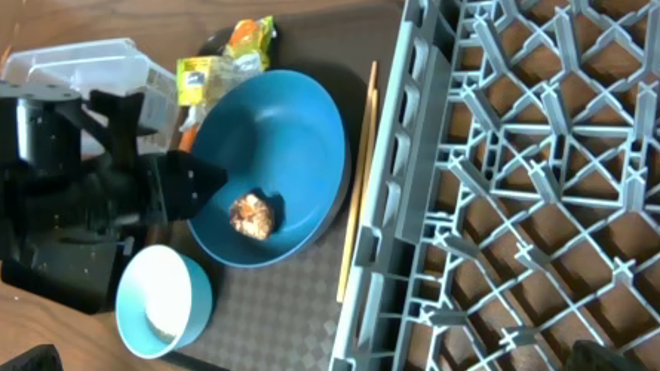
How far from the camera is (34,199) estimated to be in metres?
0.36

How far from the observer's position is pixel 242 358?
489 mm

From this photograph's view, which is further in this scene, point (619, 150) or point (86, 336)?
point (86, 336)

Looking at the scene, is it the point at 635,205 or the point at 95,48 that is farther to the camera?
the point at 95,48

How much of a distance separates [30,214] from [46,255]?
0.43 m

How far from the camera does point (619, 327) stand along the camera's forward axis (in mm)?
332

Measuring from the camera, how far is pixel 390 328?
391 millimetres

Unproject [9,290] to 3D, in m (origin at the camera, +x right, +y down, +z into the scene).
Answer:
(-0.520, 0.169, 0.757)

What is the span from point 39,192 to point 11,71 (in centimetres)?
50.1

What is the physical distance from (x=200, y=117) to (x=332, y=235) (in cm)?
22.4

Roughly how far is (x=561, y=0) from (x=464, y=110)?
116 millimetres

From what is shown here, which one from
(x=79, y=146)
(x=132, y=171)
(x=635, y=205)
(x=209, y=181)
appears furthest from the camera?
(x=209, y=181)

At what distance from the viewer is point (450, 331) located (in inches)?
15.26

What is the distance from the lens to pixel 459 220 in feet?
1.31

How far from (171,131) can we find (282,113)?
186mm

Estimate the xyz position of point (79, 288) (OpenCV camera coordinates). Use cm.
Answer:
(-35.3, 14.5, 66.0)

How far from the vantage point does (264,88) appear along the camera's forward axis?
51.7cm

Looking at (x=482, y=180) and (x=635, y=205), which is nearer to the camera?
(x=635, y=205)

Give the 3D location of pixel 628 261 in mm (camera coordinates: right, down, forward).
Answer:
(203, 52, 328)

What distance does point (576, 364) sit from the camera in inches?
3.57

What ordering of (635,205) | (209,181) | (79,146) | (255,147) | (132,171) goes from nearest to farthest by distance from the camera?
(635,205)
(79,146)
(132,171)
(209,181)
(255,147)

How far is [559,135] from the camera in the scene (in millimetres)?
375

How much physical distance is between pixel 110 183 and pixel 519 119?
34.9 cm
